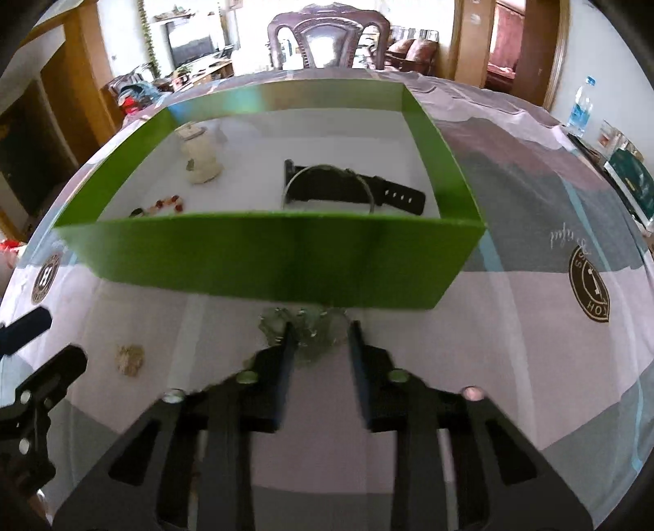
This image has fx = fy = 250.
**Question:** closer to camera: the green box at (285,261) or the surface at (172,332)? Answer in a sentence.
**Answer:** Looking at the green box at (285,261) and the surface at (172,332), what sits nearer the lens is the green box at (285,261).

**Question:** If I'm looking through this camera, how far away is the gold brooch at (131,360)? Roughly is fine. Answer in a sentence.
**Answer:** Looking through the camera, the gold brooch at (131,360) is about 12cm away.

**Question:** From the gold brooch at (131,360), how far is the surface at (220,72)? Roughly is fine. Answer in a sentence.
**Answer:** distance from the gold brooch at (131,360) to the surface at (220,72) is roughly 486cm

